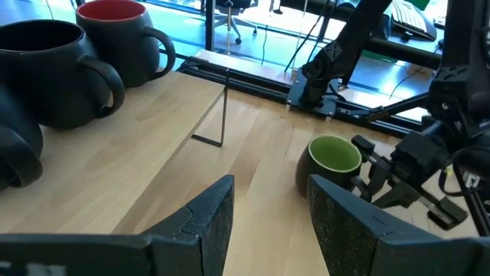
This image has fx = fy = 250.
To drag the handle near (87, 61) toward the centre of the photo, which way should it be pulled, left or right?

right

For a person standing opposite the camera and facing it, which side of the handle is the green mug near (331, 159) on from their point of view, left or right?

left

Were the black mug near (58, 77) and the green mug near (331, 159) swapped, would the camera then see the green mug near (331, 159) to the right or left of the black mug near (58, 77)?

left

Leaving out the nearer of the black mug near (58, 77) and the green mug near (331, 159) to the camera, is the black mug near (58, 77) the one left?

no

With x increasing rightward, is the step dx from the image centre to the black mug near (58, 77) positive?

no

Ranked by vertical place in the image, with rank 1 nearest the top edge, which of the green mug near (331, 159) or the handle has the higher-numbered rank?

the green mug

